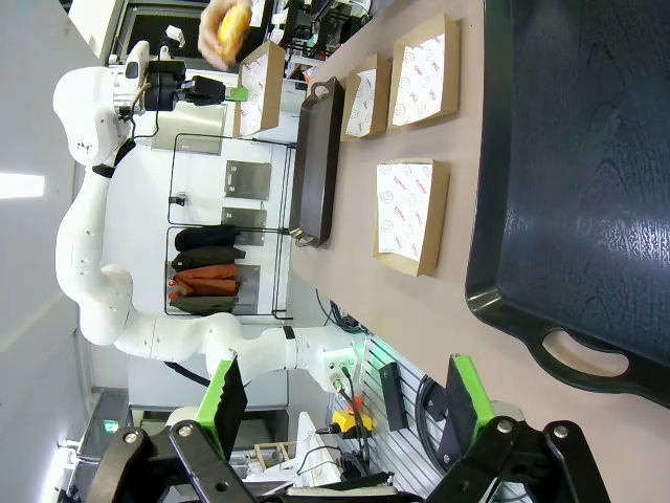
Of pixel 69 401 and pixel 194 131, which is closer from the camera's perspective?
pixel 69 401

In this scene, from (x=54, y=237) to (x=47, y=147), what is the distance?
0.87m

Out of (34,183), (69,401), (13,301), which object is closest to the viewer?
(13,301)

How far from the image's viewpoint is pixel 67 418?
9.567ft

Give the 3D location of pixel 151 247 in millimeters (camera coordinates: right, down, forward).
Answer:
(-2105, -134, 3978)

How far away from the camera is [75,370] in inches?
132.18

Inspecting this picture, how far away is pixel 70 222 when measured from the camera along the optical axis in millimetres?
607

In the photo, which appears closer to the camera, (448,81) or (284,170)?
(448,81)

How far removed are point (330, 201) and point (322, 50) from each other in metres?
2.65

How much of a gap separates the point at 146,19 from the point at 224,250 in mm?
3131

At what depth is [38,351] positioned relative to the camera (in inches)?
96.30

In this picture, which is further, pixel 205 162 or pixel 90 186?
pixel 205 162

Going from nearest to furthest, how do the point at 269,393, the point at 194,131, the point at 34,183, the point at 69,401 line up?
the point at 34,183 < the point at 69,401 < the point at 194,131 < the point at 269,393

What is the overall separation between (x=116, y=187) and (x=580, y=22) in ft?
14.68

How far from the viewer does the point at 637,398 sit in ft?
0.68

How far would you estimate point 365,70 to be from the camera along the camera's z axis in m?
0.63

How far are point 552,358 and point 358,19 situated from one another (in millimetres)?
3235

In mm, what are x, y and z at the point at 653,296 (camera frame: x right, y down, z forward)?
(225, 26, 201)

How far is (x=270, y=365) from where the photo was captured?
93.0cm

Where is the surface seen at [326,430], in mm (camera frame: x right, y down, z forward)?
(-28, 466, 968)

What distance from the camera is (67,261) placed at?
24.31 inches

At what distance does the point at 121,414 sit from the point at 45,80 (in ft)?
11.74

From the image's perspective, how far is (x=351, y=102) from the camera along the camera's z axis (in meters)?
0.72
